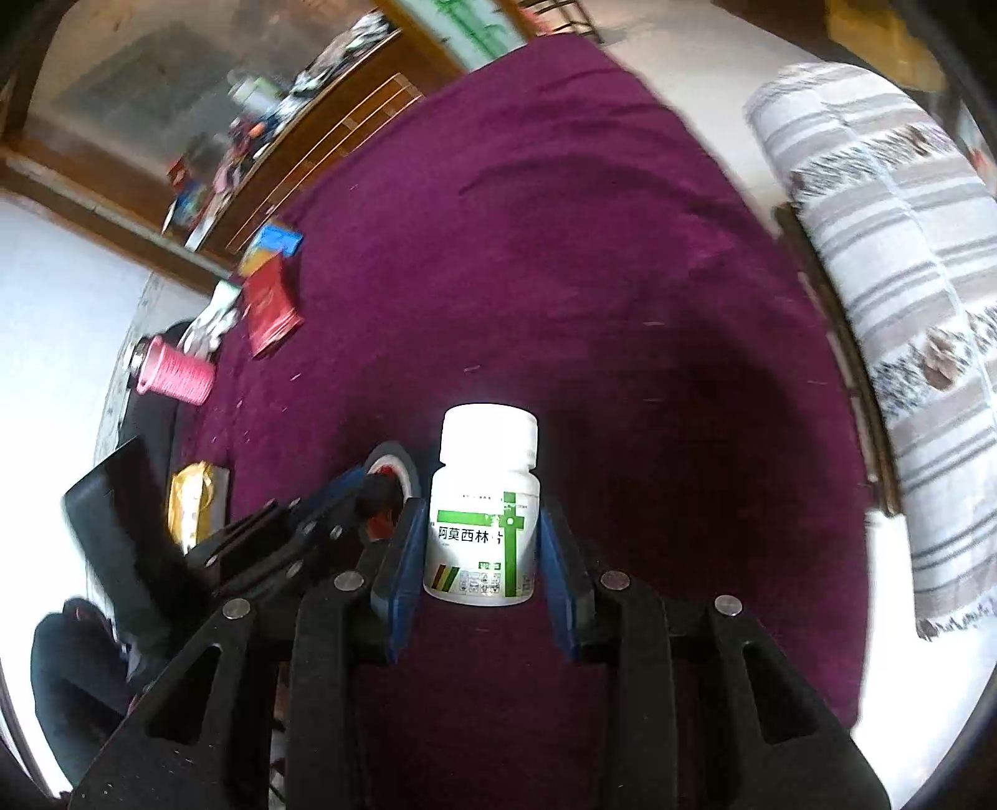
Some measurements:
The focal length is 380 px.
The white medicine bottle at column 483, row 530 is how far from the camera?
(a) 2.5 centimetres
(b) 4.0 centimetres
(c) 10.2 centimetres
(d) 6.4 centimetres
(c) 10.2 centimetres
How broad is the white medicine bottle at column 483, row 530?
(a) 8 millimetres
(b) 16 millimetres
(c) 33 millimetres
(c) 33 millimetres
